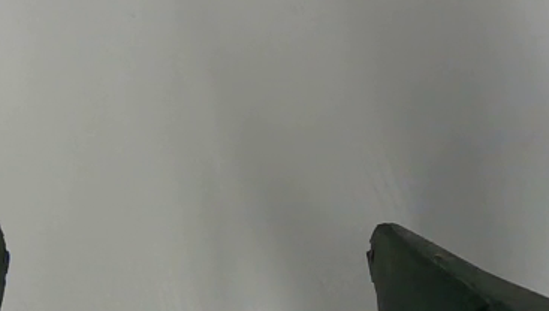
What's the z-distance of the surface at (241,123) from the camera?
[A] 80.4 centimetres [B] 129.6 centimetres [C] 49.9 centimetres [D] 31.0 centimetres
[D]

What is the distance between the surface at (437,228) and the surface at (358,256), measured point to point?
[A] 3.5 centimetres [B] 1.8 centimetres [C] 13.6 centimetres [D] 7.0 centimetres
[A]

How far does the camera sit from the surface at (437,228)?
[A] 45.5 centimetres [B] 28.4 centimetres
[B]

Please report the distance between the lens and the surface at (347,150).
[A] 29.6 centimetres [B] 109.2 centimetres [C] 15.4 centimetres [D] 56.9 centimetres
[A]

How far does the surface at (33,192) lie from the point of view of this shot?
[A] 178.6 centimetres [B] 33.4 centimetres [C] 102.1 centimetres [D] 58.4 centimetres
[B]

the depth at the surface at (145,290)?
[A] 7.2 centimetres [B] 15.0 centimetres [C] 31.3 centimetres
[C]

